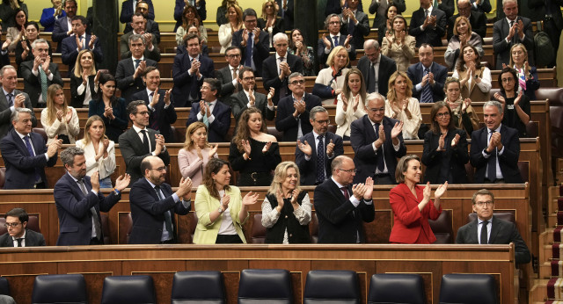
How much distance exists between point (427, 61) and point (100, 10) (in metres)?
4.75

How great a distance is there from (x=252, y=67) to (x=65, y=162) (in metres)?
6.10

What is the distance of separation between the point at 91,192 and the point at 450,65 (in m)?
6.61

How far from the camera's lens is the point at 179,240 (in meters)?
13.2

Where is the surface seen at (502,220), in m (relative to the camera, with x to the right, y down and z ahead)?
(1.32, 0.41, 11.64)

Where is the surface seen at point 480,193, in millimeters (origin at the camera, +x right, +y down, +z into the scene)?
(1201, 252, 11727)

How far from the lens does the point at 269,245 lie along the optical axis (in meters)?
11.3

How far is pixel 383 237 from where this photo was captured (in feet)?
41.9

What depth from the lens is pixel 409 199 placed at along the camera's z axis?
1172 cm

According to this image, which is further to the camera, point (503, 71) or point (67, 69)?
point (67, 69)

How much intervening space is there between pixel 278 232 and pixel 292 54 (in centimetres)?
577

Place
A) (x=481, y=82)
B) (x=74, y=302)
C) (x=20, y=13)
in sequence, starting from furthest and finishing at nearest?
(x=20, y=13)
(x=481, y=82)
(x=74, y=302)

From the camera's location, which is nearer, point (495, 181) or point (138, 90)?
point (495, 181)

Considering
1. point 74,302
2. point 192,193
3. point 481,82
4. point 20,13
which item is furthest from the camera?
point 20,13

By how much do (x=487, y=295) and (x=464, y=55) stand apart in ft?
18.9

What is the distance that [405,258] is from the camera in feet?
35.8

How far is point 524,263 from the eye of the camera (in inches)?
455

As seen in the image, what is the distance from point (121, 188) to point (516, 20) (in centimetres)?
681

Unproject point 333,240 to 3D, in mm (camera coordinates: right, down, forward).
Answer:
(314, 530, 11648)

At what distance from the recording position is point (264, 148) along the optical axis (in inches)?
531

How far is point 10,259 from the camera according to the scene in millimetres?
11570

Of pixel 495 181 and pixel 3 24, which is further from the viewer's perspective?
pixel 3 24

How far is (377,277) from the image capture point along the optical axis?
10.8 meters
